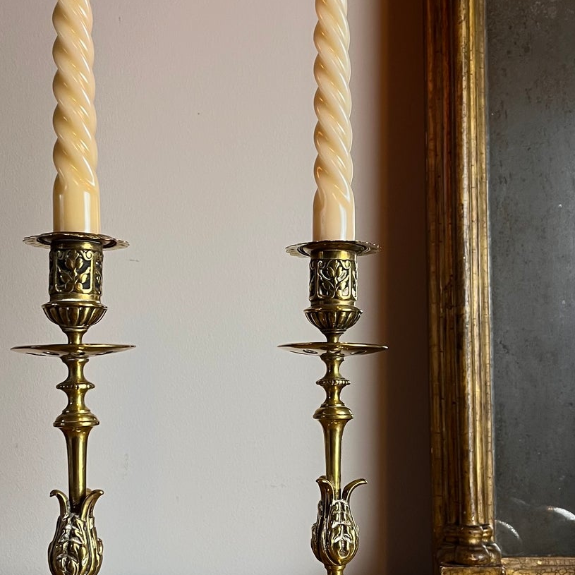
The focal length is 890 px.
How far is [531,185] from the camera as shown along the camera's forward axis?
0.90 m

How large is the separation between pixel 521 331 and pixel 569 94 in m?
0.25

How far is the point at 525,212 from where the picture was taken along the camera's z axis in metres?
0.89

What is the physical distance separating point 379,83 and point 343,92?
0.38 m

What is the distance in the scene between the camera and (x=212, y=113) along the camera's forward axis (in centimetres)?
95

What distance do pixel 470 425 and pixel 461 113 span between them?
308 millimetres

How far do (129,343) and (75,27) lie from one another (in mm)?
455

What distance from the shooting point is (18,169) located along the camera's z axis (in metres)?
0.94

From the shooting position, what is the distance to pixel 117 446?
0.93m

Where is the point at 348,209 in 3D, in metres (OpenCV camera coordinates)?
(0.04, -0.05, 0.61)

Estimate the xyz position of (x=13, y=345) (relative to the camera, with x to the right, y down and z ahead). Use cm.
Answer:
(-29, 6, 94)

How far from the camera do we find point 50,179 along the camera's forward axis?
0.95m

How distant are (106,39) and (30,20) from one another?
3.2 inches

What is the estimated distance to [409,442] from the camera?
3.07 ft

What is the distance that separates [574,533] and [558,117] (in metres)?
0.42

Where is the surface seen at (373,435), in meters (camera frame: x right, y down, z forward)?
(0.09, 0.16, 0.94)

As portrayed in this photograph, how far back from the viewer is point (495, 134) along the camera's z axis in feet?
2.96

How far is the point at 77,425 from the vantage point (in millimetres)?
554
